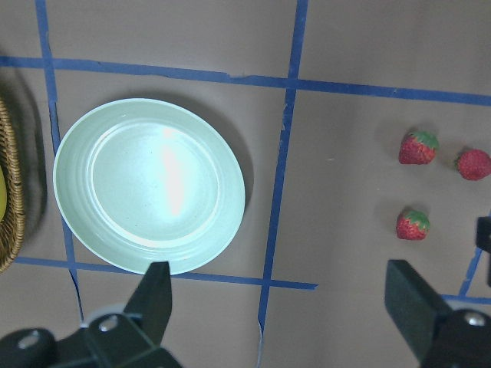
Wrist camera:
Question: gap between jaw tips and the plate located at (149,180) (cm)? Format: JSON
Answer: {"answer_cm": 25.8}

